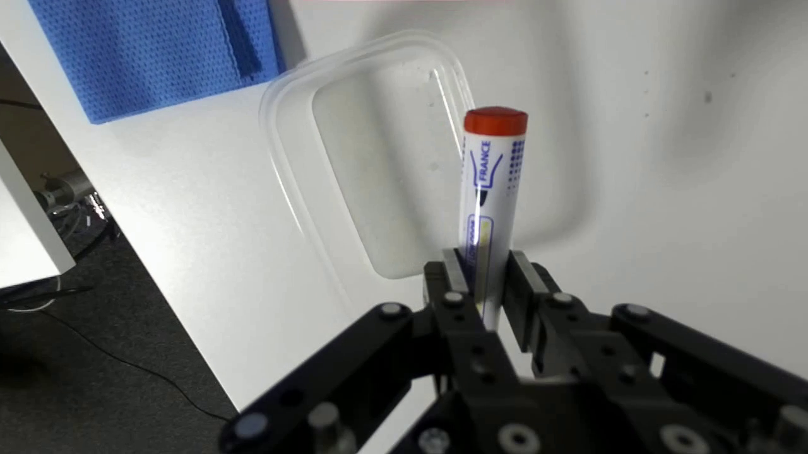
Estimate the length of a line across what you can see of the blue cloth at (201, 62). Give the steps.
Physical size ≈ 12.8 cm
Endpoints: (60, 62), (282, 62)
Size in pixels = 282 - 60 = 222 px
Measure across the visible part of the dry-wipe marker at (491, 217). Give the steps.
Physical size ≈ 1.7 cm
Endpoints: (460, 214), (513, 220)
Size in pixels = √((513 - 460)² + (220 - 214)²) = 53 px
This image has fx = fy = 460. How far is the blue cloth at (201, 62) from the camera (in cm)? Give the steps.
Distance from the camera = focal length · physical size / size in pixels = 460 · 12.8 / 222 = 26.5 cm
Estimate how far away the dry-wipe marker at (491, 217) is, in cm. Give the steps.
Distance from the camera = focal length · physical size / size in pixels = 460 · 1.7 / 53 = 14.8 cm
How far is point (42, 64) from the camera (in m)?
0.286
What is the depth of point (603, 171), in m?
0.298
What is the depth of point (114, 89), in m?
0.277
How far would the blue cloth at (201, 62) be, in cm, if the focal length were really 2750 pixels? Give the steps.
Distance from the camera = focal length · physical size / size in pixels = 2750 · 12.8 / 222 = 158.6 cm
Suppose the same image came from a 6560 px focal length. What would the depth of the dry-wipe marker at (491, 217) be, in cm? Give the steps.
Distance from the camera = focal length · physical size / size in pixels = 6560 · 1.7 / 53 = 210.4 cm
